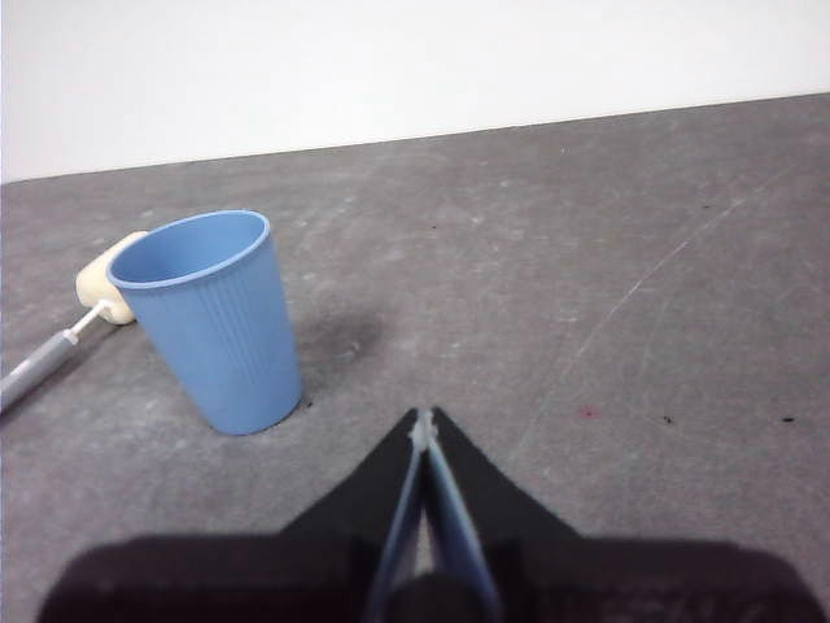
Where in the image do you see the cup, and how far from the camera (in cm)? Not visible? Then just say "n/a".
(x=222, y=318), 27.7 cm

